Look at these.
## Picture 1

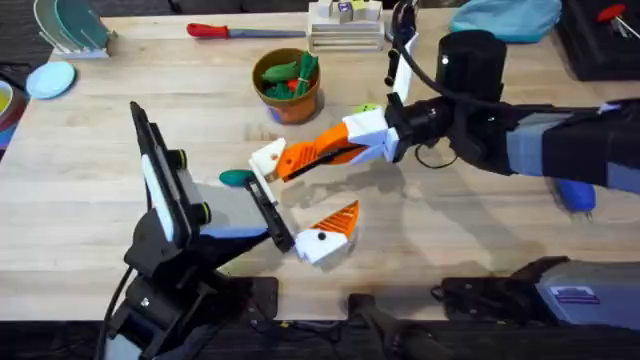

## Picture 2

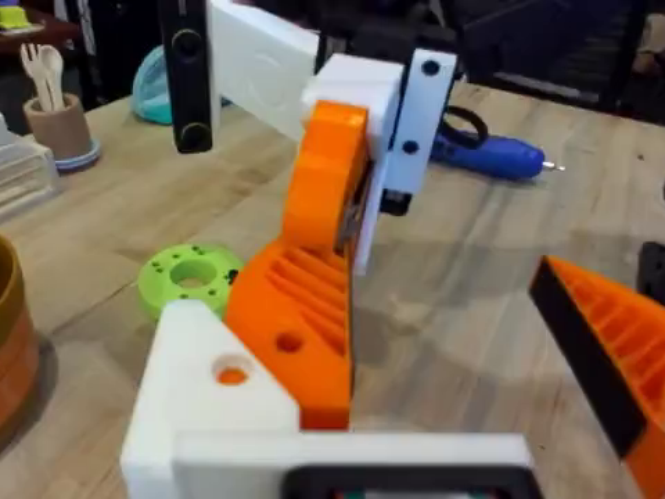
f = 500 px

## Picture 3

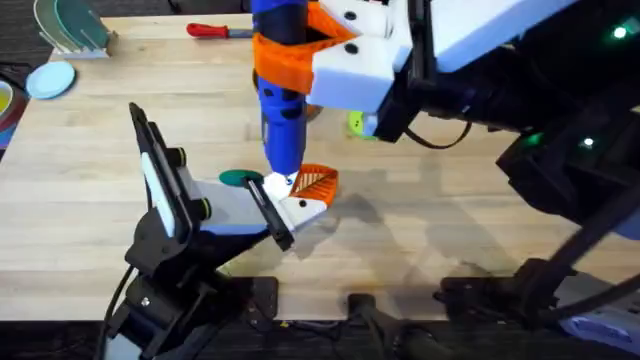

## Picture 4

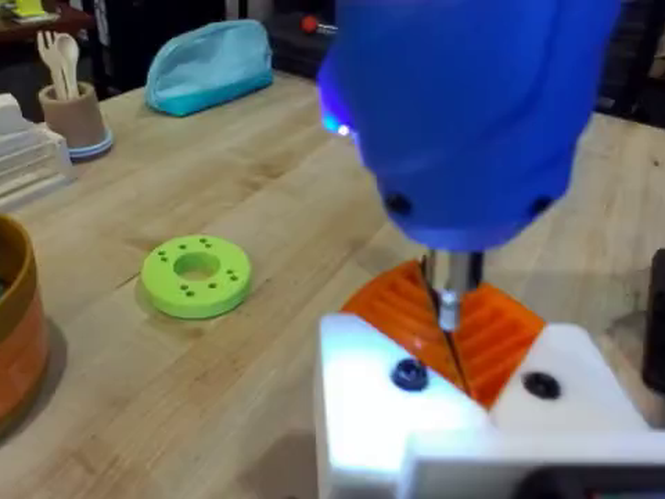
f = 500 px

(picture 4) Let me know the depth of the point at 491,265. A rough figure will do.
Approximately 19 inches
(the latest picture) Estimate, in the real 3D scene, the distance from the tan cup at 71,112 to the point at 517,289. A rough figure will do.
Approximately 19 inches
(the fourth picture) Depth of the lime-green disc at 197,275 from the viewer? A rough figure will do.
Approximately 17 inches
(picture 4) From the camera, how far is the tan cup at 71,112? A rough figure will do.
Approximately 21 inches
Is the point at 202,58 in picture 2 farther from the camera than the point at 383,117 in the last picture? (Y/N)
Y
